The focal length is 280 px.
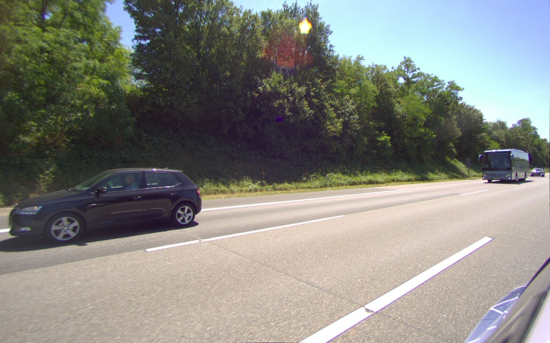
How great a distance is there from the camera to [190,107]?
19390 millimetres

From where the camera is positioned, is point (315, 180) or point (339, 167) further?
point (339, 167)

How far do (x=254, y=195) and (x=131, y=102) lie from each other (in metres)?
12.2

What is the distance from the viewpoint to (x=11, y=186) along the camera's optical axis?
1183cm

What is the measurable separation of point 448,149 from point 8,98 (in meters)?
55.9

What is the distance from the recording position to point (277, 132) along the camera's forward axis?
23.5 meters

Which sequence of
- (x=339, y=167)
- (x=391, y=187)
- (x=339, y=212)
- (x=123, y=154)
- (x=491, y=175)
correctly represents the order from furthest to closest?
(x=491, y=175)
(x=339, y=167)
(x=391, y=187)
(x=123, y=154)
(x=339, y=212)

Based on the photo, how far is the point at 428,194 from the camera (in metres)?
16.0

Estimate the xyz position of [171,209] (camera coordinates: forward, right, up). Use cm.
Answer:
(698, -245, -97)

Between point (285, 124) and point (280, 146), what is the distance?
6.38 ft

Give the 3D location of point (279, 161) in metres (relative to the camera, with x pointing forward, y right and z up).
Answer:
(23.46, 0.64, 0.49)

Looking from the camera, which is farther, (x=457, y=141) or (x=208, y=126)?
(x=457, y=141)

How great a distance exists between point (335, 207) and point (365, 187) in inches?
471

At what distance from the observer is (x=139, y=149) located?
1754 cm

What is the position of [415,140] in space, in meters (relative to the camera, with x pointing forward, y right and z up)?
(37.19, 18.87, 3.45)

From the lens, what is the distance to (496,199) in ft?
43.1

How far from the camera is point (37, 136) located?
14421mm

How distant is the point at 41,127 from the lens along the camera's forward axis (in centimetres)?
1402

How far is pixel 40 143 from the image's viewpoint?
46.8 ft

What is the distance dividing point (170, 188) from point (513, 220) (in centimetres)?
940

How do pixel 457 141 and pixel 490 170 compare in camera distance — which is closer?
pixel 490 170

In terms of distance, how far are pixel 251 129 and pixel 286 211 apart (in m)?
13.9

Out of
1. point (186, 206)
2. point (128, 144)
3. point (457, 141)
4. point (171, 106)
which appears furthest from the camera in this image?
point (457, 141)
